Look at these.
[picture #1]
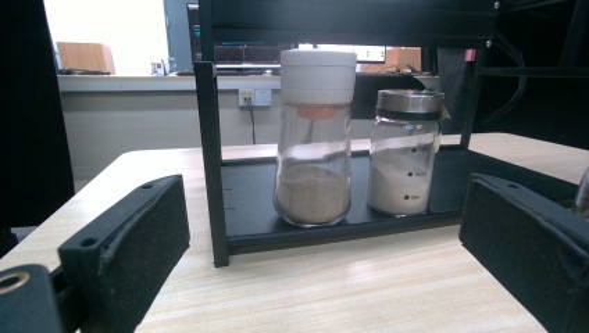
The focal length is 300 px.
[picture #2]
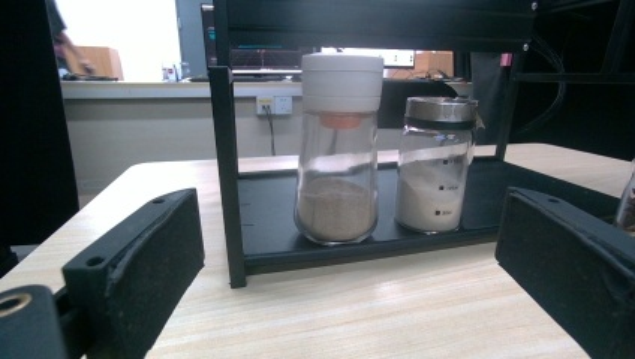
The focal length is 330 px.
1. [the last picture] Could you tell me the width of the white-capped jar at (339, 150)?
6.2 cm
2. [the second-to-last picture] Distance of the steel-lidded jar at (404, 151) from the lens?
29.6 cm from the camera.
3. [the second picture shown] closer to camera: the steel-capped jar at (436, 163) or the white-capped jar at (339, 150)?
The white-capped jar is closer to the camera.
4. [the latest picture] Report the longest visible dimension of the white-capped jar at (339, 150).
15.4 cm.
